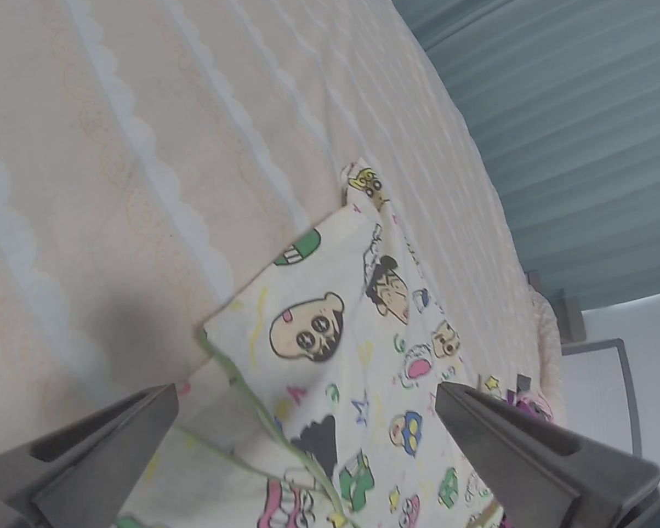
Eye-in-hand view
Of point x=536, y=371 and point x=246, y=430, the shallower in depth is point x=246, y=430.
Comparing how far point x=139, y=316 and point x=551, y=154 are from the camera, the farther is point x=551, y=154.
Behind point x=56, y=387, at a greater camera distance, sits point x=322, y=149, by 16.0 cm.
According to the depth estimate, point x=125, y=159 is 11.6 cm from the camera.
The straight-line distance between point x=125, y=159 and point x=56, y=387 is 11.0 cm.
